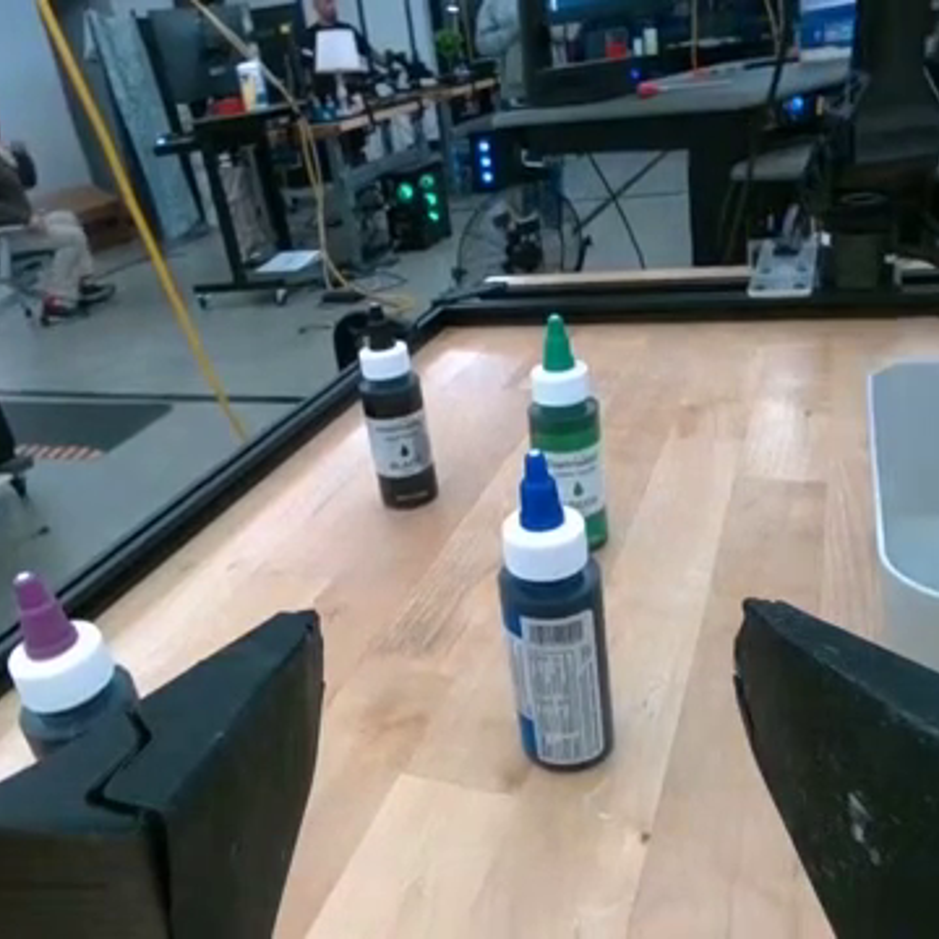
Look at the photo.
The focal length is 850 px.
If the purple-tipped bottle seen at (76,689) tows the blue bottle seen at (551,575) behind it, which way is the pair heading in the image, left or right?
left
Reading across the image the way English is read, which one comes earlier, the purple-tipped bottle seen at (76,689) or the blue bottle seen at (551,575)?
the purple-tipped bottle
